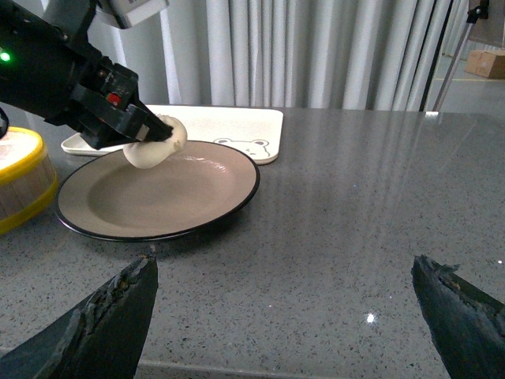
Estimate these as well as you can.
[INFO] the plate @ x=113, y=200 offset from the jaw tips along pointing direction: 24 centimetres
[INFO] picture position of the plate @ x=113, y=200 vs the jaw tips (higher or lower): Higher
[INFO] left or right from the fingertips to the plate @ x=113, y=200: Left
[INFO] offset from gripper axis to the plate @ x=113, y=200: 17 centimetres to the left / 12 centimetres down
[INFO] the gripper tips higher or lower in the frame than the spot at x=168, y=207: Lower
